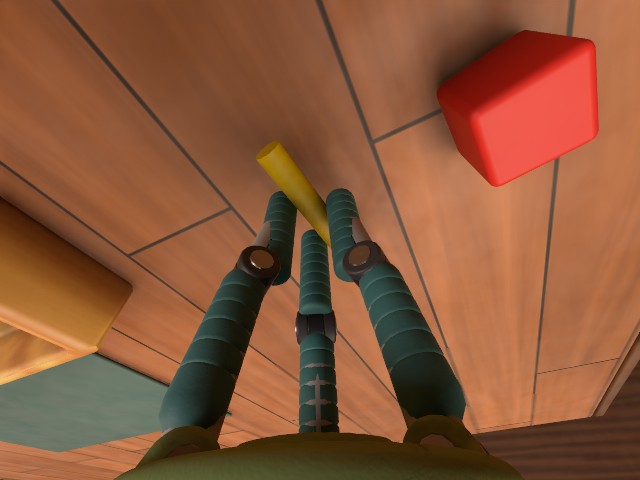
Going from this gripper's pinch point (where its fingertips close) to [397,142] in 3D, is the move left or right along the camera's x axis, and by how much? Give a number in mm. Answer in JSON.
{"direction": "right", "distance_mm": 44}

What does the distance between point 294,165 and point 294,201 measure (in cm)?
1.6

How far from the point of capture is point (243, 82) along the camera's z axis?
12.4 cm

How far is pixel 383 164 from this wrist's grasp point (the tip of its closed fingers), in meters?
0.058

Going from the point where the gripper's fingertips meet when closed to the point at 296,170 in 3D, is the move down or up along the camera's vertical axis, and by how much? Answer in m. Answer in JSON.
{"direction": "up", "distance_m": 0.023}

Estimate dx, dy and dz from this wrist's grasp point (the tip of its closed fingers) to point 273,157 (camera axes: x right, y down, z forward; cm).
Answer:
(-1.5, -2.7, -2.3)

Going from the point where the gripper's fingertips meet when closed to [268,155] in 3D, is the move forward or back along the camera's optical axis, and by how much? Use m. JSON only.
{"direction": "back", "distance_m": 0.024}

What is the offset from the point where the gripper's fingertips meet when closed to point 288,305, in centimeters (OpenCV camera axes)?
(-2.4, 6.2, 10.6)

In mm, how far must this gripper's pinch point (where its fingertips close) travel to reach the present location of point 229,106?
70

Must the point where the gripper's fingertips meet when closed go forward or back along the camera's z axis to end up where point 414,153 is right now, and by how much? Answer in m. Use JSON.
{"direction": "forward", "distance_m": 0.018}

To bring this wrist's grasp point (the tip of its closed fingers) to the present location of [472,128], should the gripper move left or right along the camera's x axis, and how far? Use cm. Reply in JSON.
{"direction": "right", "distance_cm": 6.0}

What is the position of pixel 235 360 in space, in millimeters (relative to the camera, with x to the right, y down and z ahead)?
(-20, 29, 66)

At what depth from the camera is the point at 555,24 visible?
0.113 m

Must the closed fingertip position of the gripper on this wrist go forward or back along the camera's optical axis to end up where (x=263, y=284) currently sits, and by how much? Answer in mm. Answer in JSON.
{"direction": "back", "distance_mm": 43}

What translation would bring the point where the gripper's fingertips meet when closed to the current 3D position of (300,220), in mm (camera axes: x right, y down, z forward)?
(-9, -7, 46)

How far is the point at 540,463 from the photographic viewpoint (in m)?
1.417

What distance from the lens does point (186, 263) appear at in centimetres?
19.9

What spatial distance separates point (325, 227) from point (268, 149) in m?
0.043

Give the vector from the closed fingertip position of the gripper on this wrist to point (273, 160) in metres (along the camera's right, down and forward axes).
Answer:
(-0.015, -0.026, -0.023)
